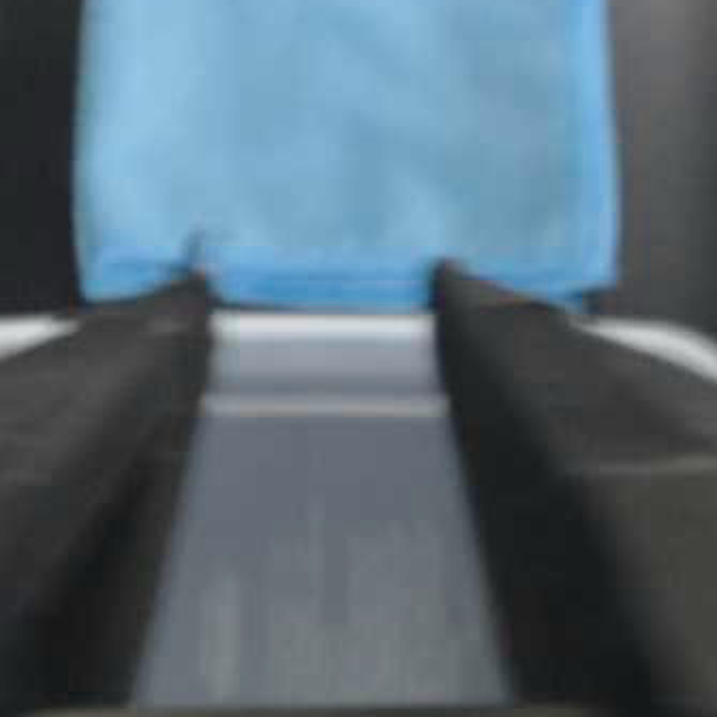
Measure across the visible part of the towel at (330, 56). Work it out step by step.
True span ≈ 15.4 cm
Edge pixels: (83, 54), (607, 60)
Span in pixels = √((607 − 83)² + (60 − 54)²) = 524 px
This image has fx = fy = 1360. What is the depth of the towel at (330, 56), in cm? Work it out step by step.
Depth = focal length × true span ÷ span in pixels = 1360 × 15.4 ÷ 524 = 40.0 cm
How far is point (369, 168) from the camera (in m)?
0.390
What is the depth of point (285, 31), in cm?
40.2
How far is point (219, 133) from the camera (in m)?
0.392
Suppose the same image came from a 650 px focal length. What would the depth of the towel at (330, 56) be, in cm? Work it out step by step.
Depth = focal length × true span ÷ span in pixels = 650 × 15.4 ÷ 524 = 19.1 cm
